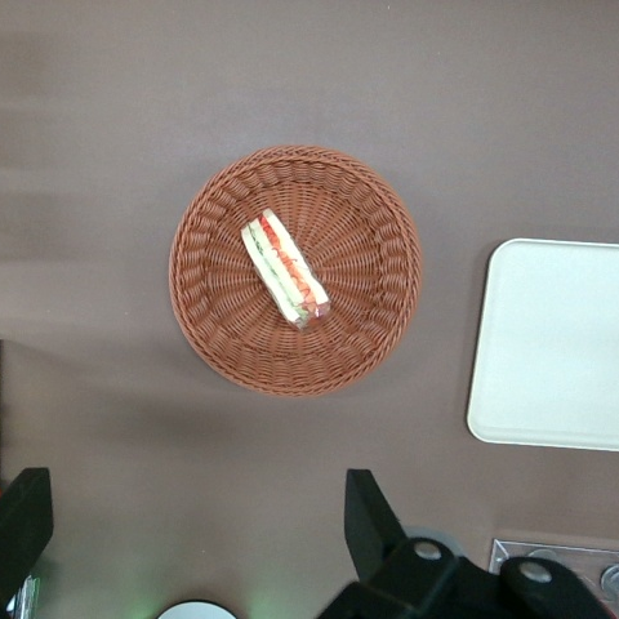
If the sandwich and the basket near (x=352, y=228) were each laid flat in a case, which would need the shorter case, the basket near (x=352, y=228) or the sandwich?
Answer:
the sandwich
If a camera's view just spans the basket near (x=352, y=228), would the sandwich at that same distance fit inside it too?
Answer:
yes
